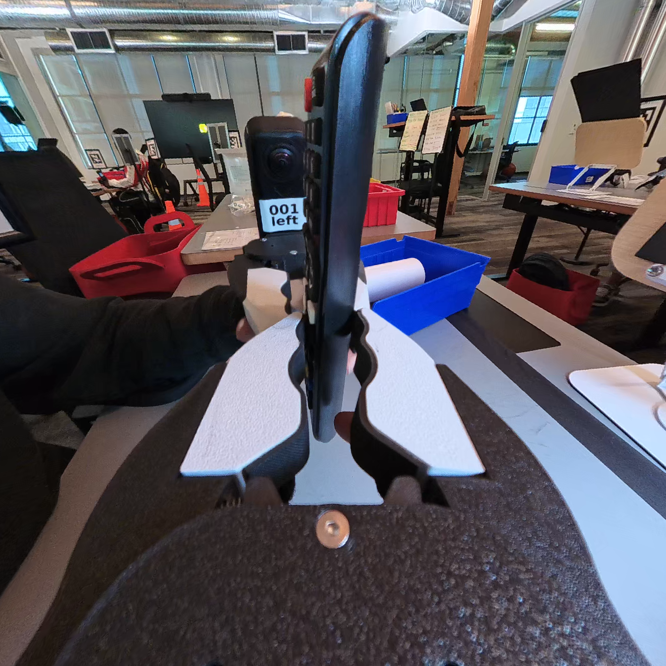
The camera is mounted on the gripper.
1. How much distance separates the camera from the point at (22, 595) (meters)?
0.218 meters.
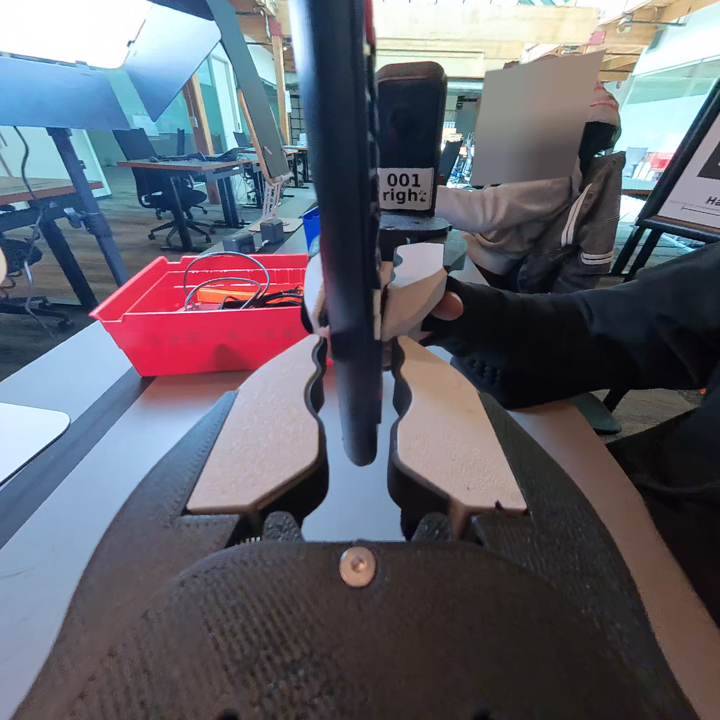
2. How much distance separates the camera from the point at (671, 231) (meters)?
0.569 meters.
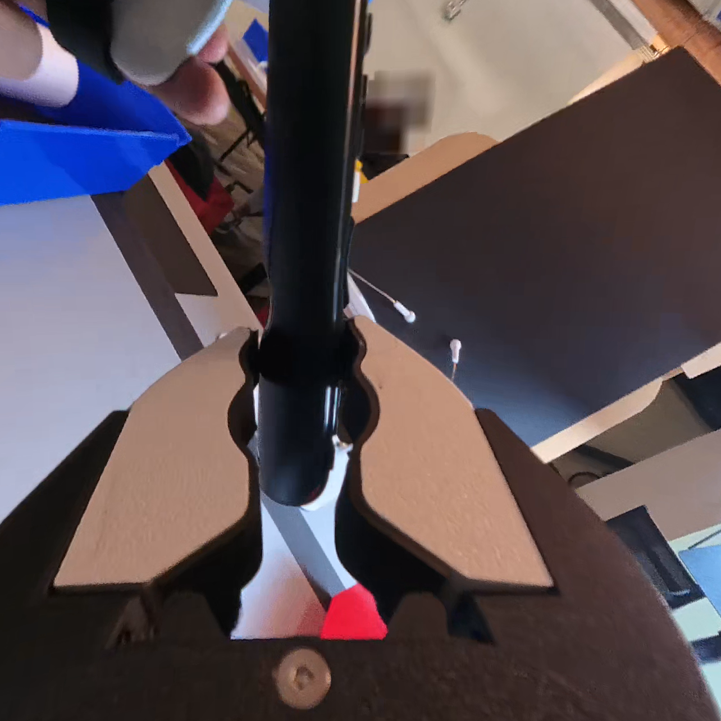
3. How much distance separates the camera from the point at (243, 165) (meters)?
3.587 meters.
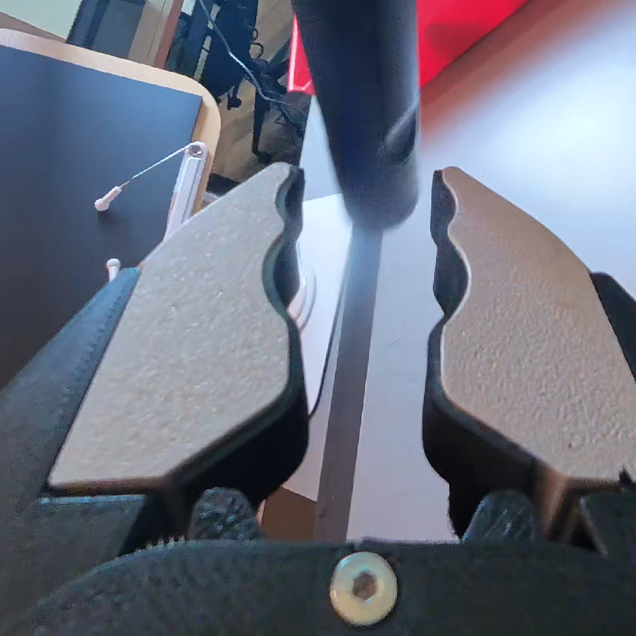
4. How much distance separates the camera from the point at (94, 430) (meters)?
0.074 meters.
